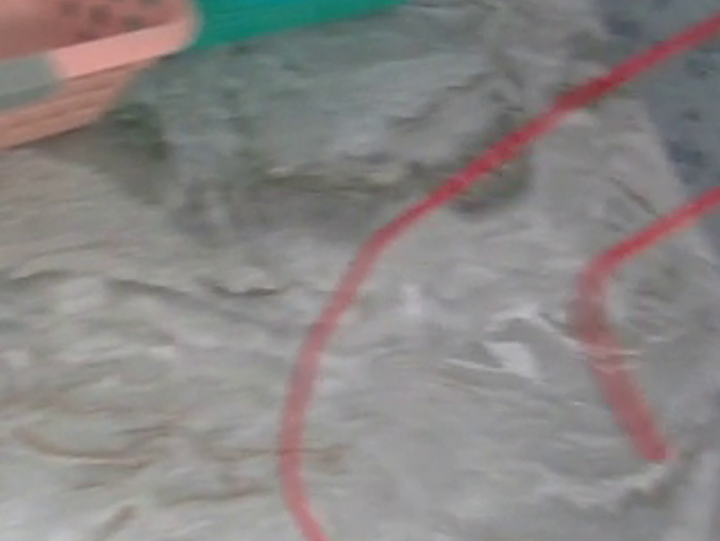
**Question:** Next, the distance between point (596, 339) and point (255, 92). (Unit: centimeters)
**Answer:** 24.1 centimetres

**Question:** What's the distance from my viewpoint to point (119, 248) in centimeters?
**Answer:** 37.1 centimetres

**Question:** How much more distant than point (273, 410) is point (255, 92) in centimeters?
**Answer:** 6.2 centimetres

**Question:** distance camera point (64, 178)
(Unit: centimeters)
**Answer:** 36.8 centimetres

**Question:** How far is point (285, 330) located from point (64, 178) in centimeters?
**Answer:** 11.6 centimetres

